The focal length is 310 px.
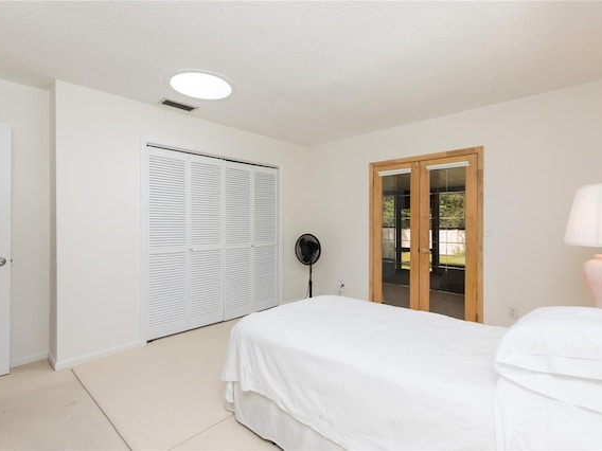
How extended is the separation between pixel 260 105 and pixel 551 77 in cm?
255

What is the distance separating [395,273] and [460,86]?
7.19 feet

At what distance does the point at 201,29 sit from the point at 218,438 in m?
2.41

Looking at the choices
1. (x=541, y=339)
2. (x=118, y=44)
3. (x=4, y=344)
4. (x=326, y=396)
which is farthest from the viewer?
(x=4, y=344)

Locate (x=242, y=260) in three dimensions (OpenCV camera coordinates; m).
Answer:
(-0.76, 0.46, 4.06)

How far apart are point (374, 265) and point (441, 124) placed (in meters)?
1.87

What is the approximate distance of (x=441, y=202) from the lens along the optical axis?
3.44m

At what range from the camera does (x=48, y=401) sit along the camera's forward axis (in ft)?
7.11

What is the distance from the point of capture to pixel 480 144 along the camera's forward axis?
3159 mm

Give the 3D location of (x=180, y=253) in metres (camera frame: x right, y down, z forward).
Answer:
(-1.32, 0.31, 3.45)

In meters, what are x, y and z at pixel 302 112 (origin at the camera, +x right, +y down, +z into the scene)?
(0.02, -1.21, 3.31)

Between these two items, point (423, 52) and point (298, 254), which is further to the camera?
point (298, 254)

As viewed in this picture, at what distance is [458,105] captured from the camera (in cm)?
308

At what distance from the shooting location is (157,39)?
2.02 m

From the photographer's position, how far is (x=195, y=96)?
282cm

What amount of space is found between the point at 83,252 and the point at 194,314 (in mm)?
1315

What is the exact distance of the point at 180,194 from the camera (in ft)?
11.3

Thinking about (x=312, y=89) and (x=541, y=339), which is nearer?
(x=541, y=339)

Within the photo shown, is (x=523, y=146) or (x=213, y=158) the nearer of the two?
(x=523, y=146)

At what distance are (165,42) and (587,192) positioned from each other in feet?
9.25

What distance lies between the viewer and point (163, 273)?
10.9 feet

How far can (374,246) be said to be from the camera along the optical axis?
4034 millimetres

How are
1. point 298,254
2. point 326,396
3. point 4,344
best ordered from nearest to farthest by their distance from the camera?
point 326,396 < point 4,344 < point 298,254
